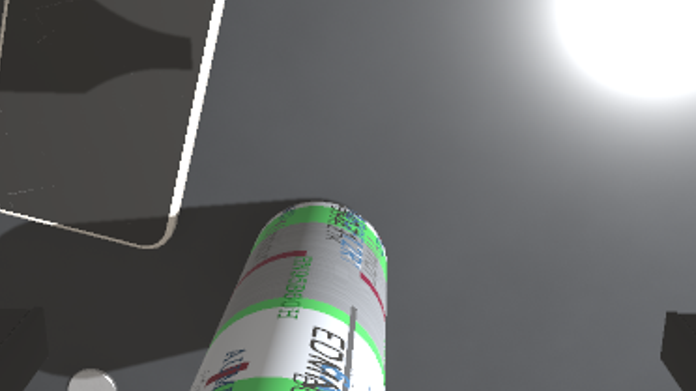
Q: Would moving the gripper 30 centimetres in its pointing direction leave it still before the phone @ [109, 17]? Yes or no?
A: No
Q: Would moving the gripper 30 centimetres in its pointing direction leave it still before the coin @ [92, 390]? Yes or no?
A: No
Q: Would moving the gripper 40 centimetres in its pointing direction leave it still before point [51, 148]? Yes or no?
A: No
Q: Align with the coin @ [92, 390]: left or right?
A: Left
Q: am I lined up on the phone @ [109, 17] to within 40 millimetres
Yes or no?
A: No
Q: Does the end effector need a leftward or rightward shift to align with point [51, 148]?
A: Left
